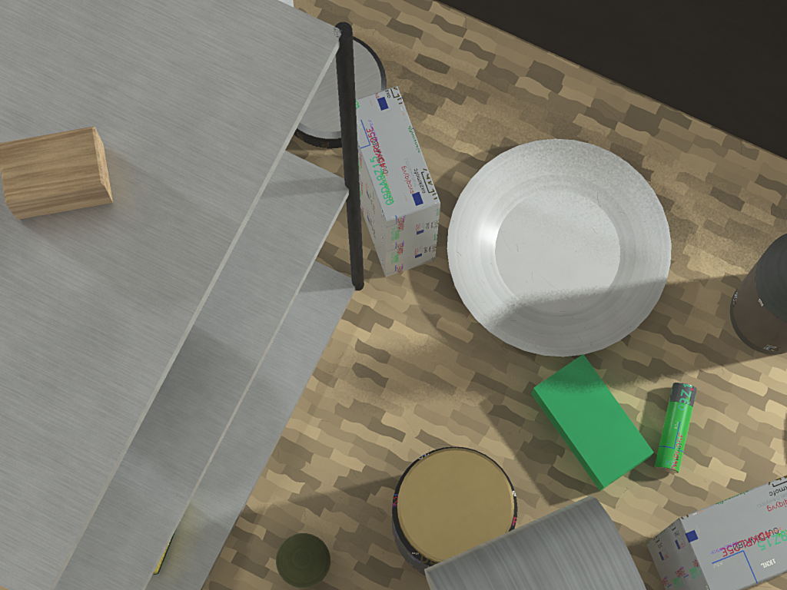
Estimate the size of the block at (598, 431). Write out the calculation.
Physical span: about 8.9 cm
Endpoints: (556, 372), (627, 472)
Span in pixels = sqrt((627 - 556)^2 + (472 - 372)^2) = 123 px
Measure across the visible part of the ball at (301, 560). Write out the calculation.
Physical span: about 3.9 cm
Endpoints: (276, 560), (330, 560)
Span in pixels = 330 - 276 = 54 px
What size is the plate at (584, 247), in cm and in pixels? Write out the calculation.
Physical span: about 16.7 cm
Endpoints: (447, 247), (670, 247)
Span in pixels = 670 - 447 = 223 px
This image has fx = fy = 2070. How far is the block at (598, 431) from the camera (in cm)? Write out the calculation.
Depth = focal length * physical span / span in pixels = 2070 * 8.9 / 123 = 149.8 cm
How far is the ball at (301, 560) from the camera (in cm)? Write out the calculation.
Depth = focal length * physical span / span in pixels = 2070 * 3.9 / 54 = 149.5 cm
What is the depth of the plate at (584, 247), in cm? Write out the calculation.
Depth = focal length * physical span / span in pixels = 2070 * 16.7 / 223 = 155.0 cm
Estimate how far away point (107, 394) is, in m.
0.973
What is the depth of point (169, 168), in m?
0.997
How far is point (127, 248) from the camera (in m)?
0.988
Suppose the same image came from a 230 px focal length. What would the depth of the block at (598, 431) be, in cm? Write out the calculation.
Depth = focal length * physical span / span in pixels = 230 * 8.9 / 123 = 16.6 cm
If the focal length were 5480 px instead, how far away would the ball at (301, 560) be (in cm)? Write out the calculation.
Depth = focal length * physical span / span in pixels = 5480 * 3.9 / 54 = 395.8 cm
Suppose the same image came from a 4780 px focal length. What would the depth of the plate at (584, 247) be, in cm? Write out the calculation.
Depth = focal length * physical span / span in pixels = 4780 * 16.7 / 223 = 358.0 cm
